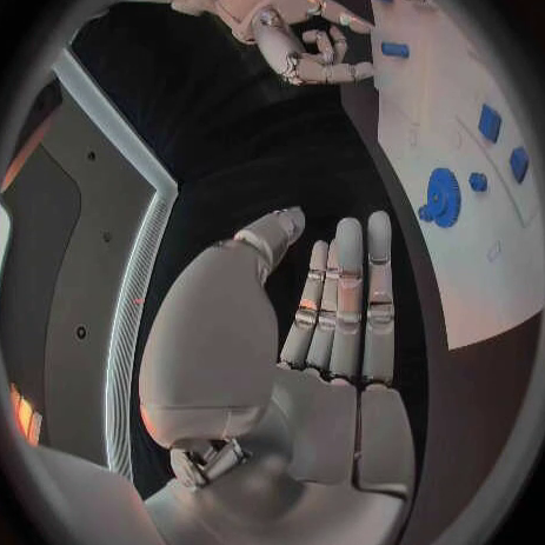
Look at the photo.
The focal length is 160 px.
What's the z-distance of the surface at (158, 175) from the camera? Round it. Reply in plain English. Maybe 131 centimetres.
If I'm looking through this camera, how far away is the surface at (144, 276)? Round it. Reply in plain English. About 119 centimetres.
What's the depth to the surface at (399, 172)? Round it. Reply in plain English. I'd estimate 24 centimetres.
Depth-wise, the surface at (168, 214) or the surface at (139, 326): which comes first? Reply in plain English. The surface at (139, 326), by the look of it.
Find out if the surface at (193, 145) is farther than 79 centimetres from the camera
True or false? true
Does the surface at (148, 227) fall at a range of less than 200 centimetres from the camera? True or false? true
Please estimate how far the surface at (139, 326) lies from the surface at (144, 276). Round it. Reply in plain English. ~38 centimetres
